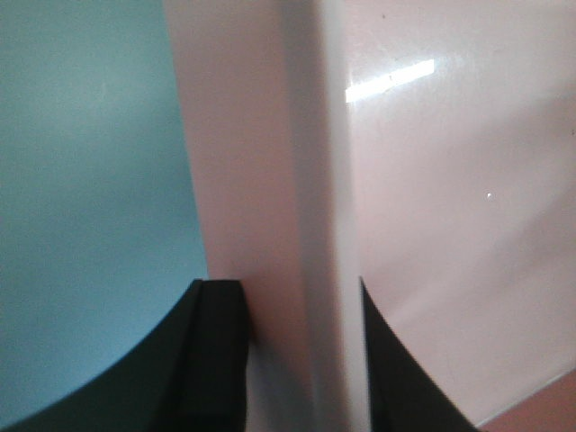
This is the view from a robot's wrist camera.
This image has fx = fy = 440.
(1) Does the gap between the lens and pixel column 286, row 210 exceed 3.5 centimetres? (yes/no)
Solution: yes
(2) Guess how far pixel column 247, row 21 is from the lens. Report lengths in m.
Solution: Roughly 0.08 metres.
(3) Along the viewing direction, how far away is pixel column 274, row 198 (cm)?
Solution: Looks like 8 centimetres.
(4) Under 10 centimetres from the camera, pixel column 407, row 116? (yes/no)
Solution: no
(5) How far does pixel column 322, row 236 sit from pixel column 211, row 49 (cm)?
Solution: About 5 centimetres apart.
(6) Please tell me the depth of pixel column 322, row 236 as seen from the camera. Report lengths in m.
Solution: Depth: 0.07 metres.
